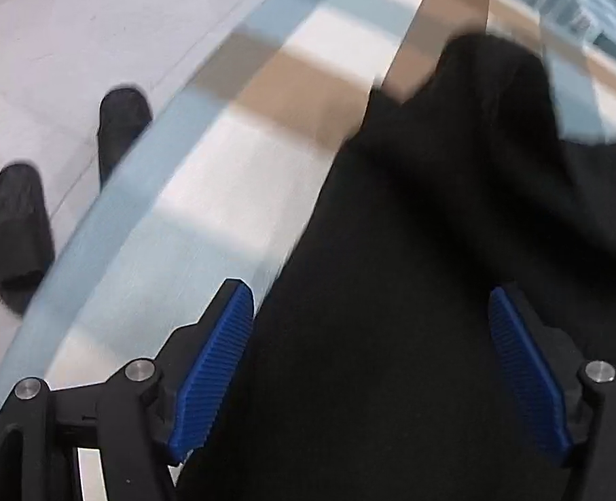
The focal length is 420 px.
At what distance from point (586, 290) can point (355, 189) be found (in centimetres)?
14.0

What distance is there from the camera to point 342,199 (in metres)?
0.194

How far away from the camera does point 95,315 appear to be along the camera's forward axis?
0.155 m

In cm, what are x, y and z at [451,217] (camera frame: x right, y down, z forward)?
(6.7, -1.4, 18.6)

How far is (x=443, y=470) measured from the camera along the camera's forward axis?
0.480 feet

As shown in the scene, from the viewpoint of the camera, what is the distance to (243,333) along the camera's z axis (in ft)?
0.371

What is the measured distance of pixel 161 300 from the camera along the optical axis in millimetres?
166

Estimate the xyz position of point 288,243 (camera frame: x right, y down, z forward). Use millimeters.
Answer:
(-9, -3, 191)

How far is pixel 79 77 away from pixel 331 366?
0.974 m

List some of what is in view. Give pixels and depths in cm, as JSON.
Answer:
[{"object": "black garment", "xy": [449, 294], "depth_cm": 18.3}, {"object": "checked worktop", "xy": [273, 104], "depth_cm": 22.5}]

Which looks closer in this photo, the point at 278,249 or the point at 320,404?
the point at 320,404

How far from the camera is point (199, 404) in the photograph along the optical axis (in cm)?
8.1

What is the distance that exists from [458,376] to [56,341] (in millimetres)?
167

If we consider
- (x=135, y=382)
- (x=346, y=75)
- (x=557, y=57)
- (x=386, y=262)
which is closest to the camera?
(x=135, y=382)

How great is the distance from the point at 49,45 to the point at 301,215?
1.063 metres

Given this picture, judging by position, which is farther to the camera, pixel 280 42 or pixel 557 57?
pixel 557 57

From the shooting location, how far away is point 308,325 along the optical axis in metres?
0.166

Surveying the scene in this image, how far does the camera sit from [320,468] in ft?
0.456
